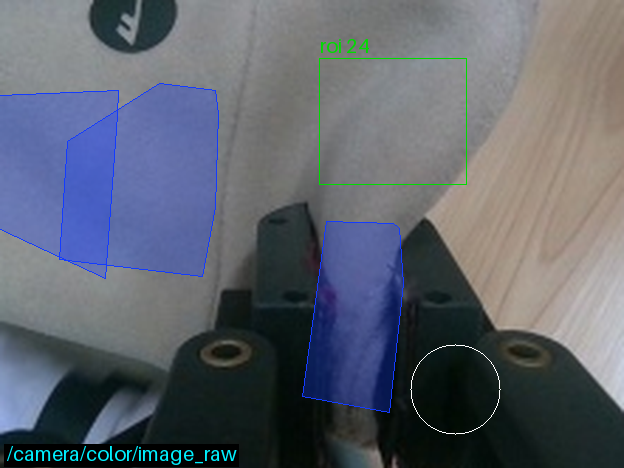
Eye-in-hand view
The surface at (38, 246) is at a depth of 4.7 inches.
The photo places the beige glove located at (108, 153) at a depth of 4.5 inches.
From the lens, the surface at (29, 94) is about 4.4 inches away.
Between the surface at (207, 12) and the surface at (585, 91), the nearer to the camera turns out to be the surface at (207, 12).
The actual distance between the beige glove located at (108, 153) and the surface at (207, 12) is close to 1.3 inches.
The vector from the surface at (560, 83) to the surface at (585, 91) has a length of 0.4 inches.
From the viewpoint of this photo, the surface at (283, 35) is 4.3 inches away.
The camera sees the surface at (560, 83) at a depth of 9.7 inches.
